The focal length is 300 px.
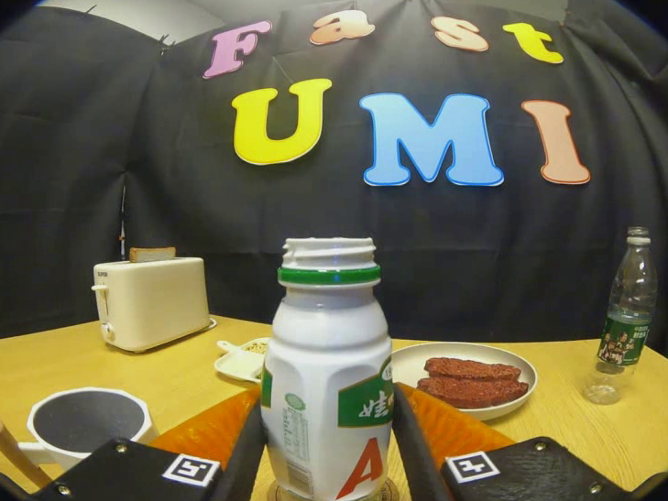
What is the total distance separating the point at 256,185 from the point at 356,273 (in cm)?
73.7

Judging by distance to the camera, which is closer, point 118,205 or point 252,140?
point 252,140

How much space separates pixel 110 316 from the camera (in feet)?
1.303

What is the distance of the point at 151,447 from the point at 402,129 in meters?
0.748

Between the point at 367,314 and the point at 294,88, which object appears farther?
the point at 294,88

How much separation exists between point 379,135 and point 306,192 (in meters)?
0.243

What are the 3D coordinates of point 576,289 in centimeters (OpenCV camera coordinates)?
(57.9, 9.3, 53.7)

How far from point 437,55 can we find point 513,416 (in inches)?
35.02

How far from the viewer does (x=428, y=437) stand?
87 millimetres

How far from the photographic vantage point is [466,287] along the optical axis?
620 mm

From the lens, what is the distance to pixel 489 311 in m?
0.604

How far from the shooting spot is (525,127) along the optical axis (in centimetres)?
55.6

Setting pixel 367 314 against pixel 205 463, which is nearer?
pixel 205 463

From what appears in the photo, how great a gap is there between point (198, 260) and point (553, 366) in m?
0.660

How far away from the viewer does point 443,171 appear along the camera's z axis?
62.8 cm

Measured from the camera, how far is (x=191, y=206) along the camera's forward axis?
849 mm

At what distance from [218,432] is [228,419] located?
0.041 ft

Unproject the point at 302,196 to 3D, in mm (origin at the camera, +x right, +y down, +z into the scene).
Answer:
(-77, -155, 734)

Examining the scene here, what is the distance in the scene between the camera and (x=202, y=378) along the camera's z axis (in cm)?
34.0

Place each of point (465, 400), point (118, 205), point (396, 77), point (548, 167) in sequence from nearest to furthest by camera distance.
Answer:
1. point (465, 400)
2. point (548, 167)
3. point (396, 77)
4. point (118, 205)

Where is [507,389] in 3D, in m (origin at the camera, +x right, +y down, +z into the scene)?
(0.184, 0.164, 0.245)

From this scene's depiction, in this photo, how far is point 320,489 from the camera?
3.74 inches

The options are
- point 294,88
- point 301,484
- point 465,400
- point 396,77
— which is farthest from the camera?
point 294,88
